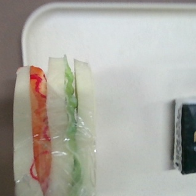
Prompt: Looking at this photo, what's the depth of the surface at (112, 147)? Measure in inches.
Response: Depth: 9.8 in.

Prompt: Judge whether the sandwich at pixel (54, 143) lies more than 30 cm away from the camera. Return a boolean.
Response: false

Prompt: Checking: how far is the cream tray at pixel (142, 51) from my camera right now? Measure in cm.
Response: Estimated at 24.0 cm.

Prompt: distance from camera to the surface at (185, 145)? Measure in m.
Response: 0.231 m, roughly.

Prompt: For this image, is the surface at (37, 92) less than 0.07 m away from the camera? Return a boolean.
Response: false

